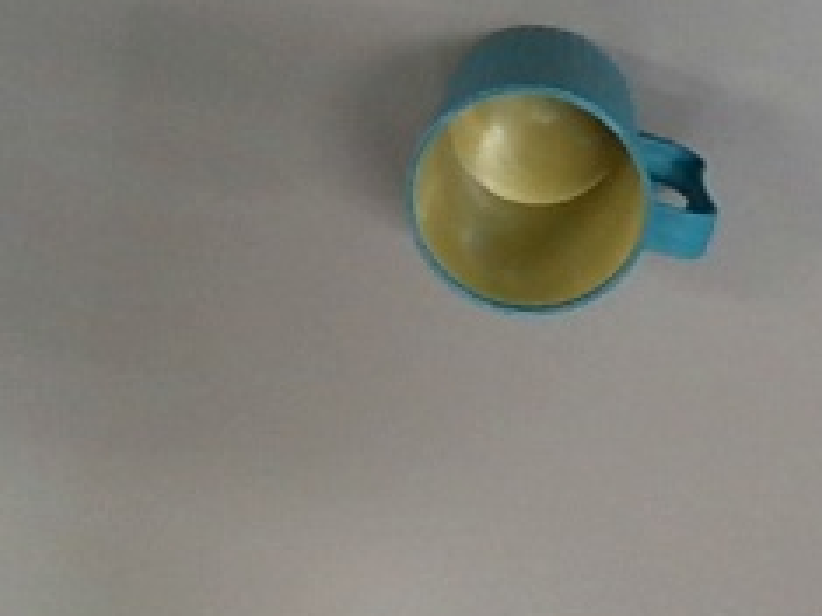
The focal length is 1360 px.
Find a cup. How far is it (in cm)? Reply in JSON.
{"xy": [540, 190], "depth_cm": 54.1}
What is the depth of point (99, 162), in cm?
55.6
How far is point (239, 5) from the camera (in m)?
0.530
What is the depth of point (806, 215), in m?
0.543
